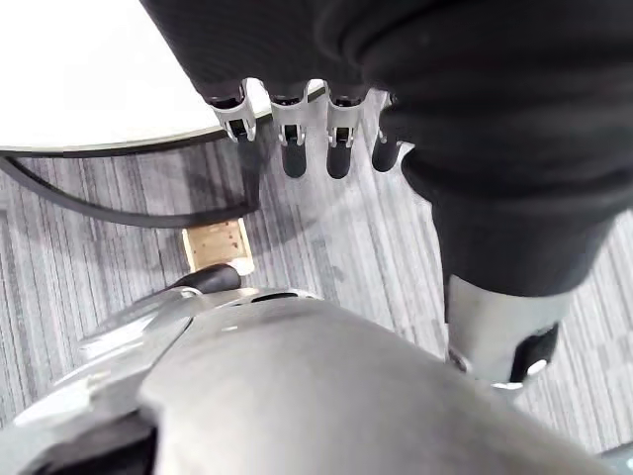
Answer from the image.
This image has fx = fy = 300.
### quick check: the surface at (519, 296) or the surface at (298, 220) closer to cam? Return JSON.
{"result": "surface at (519, 296)"}

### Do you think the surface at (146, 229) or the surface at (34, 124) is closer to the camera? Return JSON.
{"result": "surface at (34, 124)"}

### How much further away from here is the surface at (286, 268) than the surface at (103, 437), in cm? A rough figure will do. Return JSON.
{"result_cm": 49}

